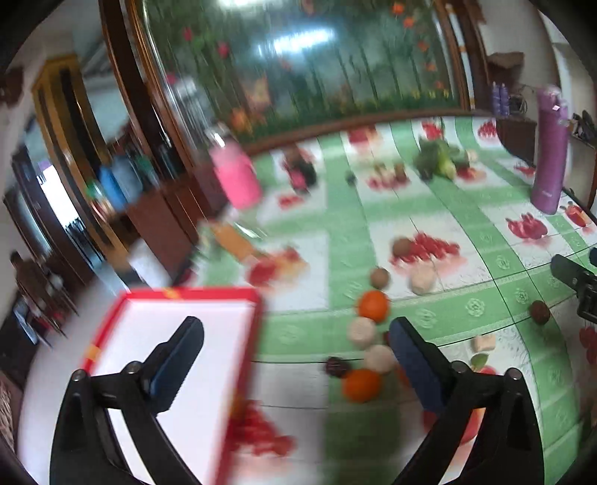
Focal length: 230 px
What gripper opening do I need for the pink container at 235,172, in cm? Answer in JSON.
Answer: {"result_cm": 7.9}
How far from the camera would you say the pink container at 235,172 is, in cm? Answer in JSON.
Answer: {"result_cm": 44.5}
